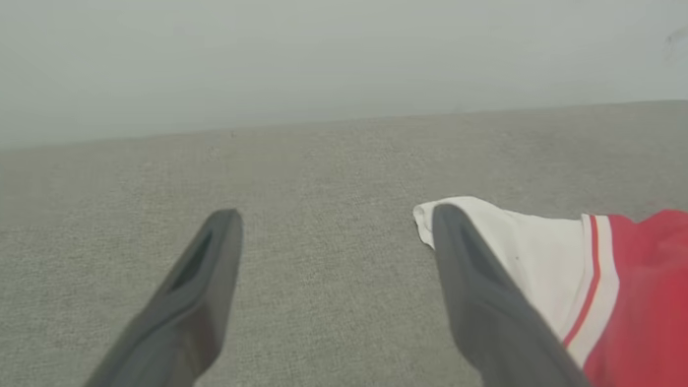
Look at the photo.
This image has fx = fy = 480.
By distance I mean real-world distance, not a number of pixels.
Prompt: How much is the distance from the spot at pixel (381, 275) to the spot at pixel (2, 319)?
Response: approximately 7.8 in

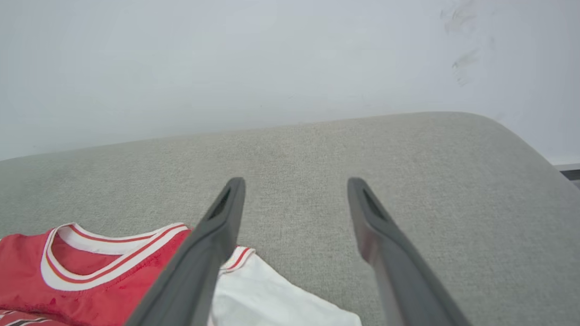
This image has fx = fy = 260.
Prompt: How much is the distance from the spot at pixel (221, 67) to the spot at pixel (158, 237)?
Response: approximately 16.2 in

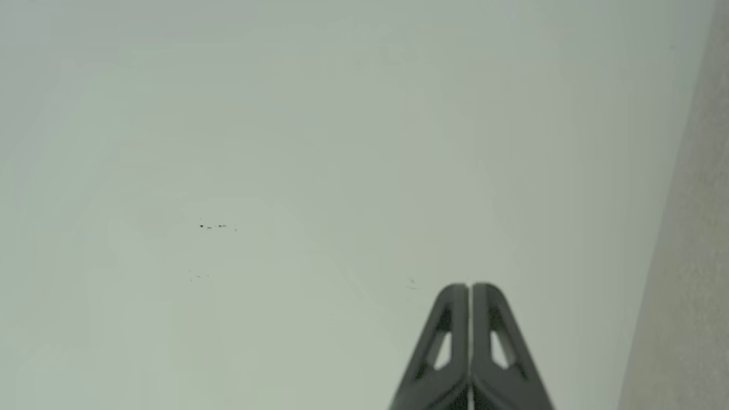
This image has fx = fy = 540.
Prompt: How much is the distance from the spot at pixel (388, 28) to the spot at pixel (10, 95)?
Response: approximately 16.9 in

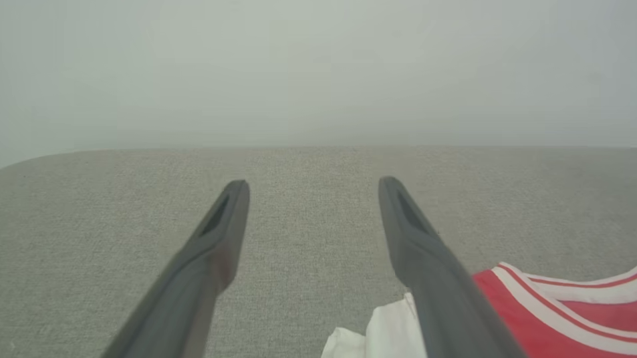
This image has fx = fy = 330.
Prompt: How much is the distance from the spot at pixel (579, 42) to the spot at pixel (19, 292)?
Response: approximately 31.7 in

